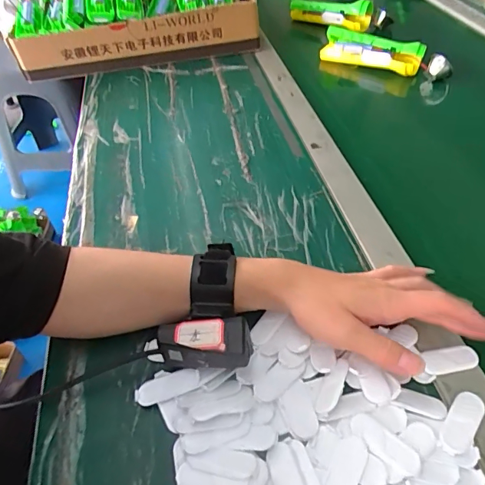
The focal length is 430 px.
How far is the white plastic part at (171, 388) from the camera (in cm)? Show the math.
Opposite edges: (135, 398), (199, 374)
True size ≈ 5.4 cm
Size in the image = √((199 − 135)² + (398 − 374)²) = 68 px
Depth = focal length × true size / size in the image = 430 × 5.4 / 68 = 34.1 cm
